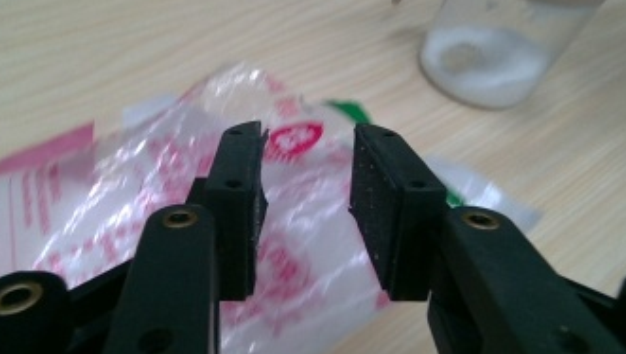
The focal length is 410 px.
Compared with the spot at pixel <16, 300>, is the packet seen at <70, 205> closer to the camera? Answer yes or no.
no
